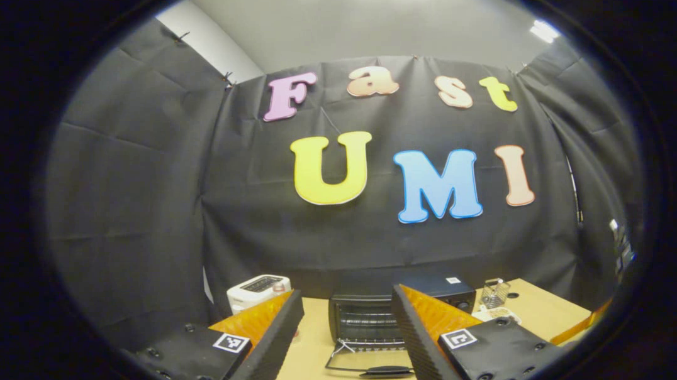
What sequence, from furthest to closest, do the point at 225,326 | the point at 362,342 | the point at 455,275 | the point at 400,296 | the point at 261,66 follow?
1. the point at 261,66
2. the point at 455,275
3. the point at 362,342
4. the point at 400,296
5. the point at 225,326

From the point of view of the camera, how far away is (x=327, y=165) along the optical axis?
0.833m

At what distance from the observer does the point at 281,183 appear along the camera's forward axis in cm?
84.7

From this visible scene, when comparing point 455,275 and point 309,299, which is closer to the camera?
point 455,275

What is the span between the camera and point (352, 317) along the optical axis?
42.0 centimetres

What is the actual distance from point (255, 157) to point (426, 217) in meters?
0.820

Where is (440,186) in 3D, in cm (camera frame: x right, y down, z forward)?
(40.0, -2.1, 71.7)

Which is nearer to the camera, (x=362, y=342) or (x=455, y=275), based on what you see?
(x=362, y=342)

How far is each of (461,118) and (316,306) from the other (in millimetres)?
1113

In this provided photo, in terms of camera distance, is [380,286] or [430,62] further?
[430,62]

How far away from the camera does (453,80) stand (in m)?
0.779

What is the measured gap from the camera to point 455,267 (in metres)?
0.632

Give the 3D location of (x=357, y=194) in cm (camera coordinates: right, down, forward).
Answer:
(7.1, 1.9, 77.0)

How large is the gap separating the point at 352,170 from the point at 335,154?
11.6 centimetres

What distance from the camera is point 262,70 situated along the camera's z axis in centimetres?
235.2

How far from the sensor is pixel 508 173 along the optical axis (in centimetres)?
63.9

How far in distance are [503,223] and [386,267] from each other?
53.4cm

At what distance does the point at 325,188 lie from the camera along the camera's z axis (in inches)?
31.55

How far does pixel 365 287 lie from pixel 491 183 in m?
0.680

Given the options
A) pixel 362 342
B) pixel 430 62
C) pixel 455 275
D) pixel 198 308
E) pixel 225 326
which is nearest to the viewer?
pixel 225 326

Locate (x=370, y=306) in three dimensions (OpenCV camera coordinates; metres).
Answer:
(0.068, 0.285, 0.364)

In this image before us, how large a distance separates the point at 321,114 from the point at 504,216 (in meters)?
0.970

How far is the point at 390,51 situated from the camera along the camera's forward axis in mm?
1881
